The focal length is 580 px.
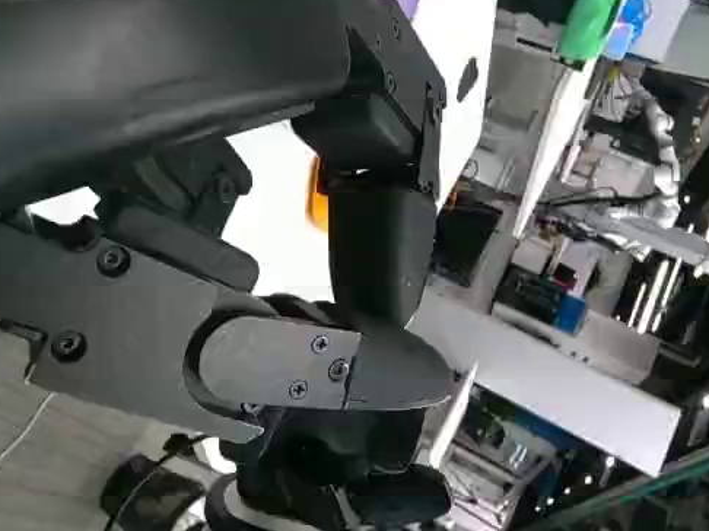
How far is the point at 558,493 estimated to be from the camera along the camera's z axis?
16.068 feet

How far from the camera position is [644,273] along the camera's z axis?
4792 millimetres

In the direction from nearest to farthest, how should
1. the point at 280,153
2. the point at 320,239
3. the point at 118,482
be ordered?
the point at 280,153 → the point at 320,239 → the point at 118,482

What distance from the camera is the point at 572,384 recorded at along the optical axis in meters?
3.366

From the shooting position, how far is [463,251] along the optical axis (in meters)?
2.814

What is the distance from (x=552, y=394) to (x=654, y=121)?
169.2cm

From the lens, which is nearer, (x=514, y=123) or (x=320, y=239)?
(x=320, y=239)

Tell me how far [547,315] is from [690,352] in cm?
114.5

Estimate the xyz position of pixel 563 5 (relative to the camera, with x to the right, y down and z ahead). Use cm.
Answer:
(37.6, -47.0, 100.5)

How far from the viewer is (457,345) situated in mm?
3572

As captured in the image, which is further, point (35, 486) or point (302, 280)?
point (35, 486)

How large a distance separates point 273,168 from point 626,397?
11.182ft

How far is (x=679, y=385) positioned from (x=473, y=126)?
4.560 meters

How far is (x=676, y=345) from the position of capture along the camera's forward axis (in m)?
4.600

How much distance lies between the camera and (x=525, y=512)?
4977mm

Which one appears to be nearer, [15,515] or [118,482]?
[15,515]

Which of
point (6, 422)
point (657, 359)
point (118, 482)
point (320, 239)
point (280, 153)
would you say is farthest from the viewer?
point (657, 359)

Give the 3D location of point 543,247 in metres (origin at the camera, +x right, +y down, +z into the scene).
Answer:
(1.600, -0.157, 4.856)

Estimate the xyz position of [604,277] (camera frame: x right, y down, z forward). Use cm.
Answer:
(213.6, 10.5, 488.7)

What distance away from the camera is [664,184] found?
8.052 ft

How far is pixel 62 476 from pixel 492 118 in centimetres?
149.2

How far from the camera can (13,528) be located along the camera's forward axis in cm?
144.1

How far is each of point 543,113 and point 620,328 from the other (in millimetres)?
3894
